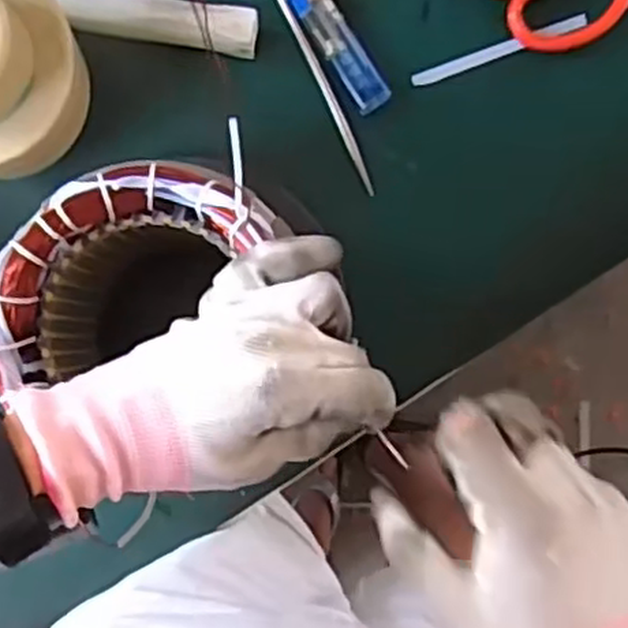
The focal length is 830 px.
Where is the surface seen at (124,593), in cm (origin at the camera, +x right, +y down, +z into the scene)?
(-11.4, 16.8, 48.0)

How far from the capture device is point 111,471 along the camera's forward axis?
1.034 ft

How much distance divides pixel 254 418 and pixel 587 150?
1.052 feet

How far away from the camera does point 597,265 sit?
54.7 centimetres

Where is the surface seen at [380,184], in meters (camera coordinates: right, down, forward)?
(0.040, -0.080, 0.534)

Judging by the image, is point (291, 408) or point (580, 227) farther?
point (580, 227)

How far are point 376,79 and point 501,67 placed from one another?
0.08 meters

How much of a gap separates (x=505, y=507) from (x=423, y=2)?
0.34m

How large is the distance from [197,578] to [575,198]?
13.05 inches

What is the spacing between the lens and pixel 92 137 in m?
0.51

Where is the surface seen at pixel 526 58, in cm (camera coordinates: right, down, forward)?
(12.8, -15.5, 53.2)

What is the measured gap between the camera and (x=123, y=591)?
483 mm

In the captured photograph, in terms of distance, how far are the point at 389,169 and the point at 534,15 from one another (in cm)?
12.4

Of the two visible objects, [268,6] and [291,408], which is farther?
[268,6]

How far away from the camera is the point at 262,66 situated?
0.52 m

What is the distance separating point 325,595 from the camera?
54.8cm

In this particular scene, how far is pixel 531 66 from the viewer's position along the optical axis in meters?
0.53

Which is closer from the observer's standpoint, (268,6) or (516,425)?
(516,425)

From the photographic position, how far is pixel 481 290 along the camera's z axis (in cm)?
55.1

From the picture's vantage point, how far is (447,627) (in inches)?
12.44

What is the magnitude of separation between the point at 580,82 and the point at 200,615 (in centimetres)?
38.9
